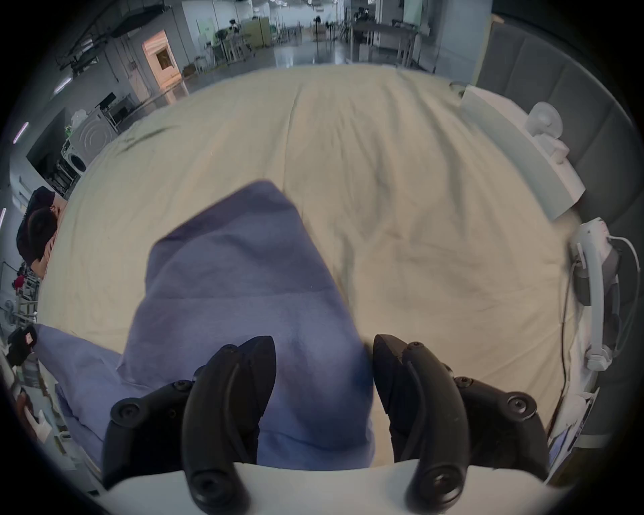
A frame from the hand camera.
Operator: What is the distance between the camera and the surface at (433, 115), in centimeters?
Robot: 22.3
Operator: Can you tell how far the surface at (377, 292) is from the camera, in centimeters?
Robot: 12.4
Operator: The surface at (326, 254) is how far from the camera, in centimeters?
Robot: 13.7
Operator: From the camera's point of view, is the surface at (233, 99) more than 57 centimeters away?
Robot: no
